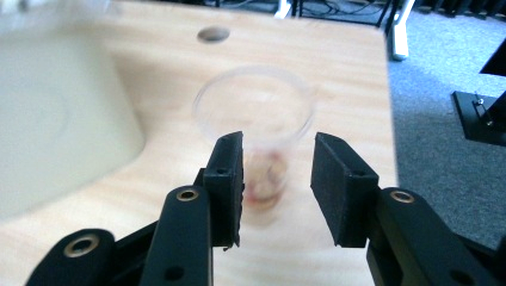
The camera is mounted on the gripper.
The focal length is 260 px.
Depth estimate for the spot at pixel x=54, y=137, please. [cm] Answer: 18.4
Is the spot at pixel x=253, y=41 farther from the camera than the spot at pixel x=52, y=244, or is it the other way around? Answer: spot at pixel x=253, y=41
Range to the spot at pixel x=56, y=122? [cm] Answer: 17.8
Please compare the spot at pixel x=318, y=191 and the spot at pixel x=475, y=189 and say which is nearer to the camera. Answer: spot at pixel x=318, y=191
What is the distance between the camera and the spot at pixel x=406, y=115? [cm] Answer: 114.5
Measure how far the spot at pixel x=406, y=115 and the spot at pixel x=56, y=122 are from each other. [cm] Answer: 127.1
